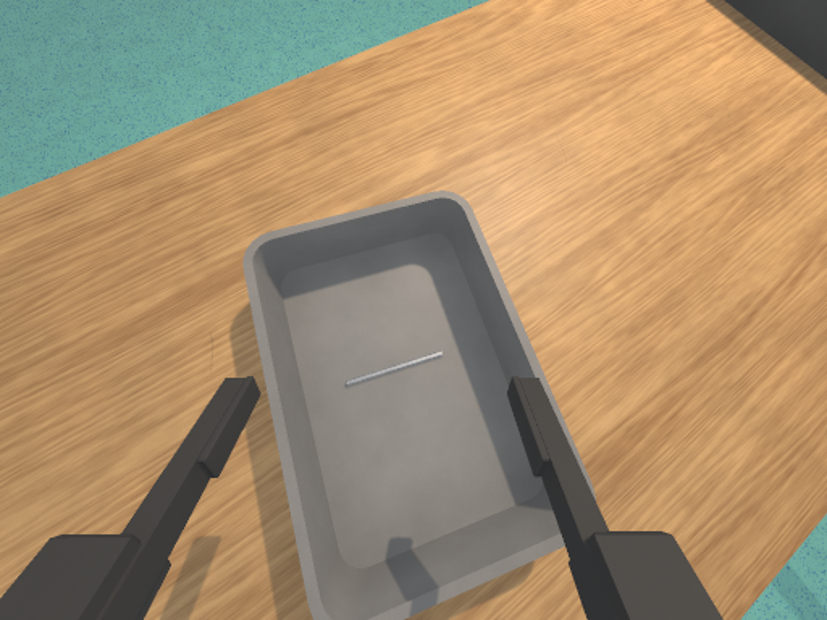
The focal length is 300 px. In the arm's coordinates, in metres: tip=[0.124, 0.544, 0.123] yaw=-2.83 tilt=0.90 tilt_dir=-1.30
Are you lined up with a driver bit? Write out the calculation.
Driver bit: at (393, 368)
Spot straight below the gripper: (389, 389)
Offset right in the picture ≈ 0.003 m
Offset up in the picture ≈ 0.015 m
Picture right, in the arm's axes = (cos(yaw), sin(yaw)) = (cos(-2.83), sin(-2.83)) = (-0.952, -0.307)
Picture up, in the arm's axes = (-sin(yaw), cos(yaw)) = (0.307, -0.952)
Move = offset right * picture right + offset up * picture up = 0.003 * (-0.952, -0.307) + 0.015 * (0.307, -0.952) = (0.002, -0.015) m
New position = tip + move = (0.124, 0.544) + (0.002, -0.015) = (0.126, 0.529) m
Distance to move = sqrt(0.002^2 + (-0.015)^2) = 0.015 m
Lined up (within 0.02 m)? 0.015 < 0.02, so yes
